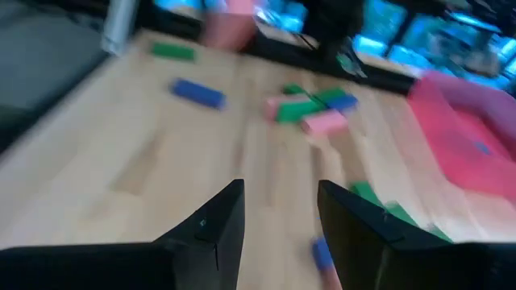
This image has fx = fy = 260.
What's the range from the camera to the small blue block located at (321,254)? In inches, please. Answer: approx. 9.5 in
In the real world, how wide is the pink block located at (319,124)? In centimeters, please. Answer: approx. 3.2 cm
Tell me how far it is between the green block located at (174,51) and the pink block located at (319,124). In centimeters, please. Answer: approx. 26.8 cm
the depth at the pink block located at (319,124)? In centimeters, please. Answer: approx. 38.7 cm
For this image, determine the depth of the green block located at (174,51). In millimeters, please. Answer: approx. 438 mm
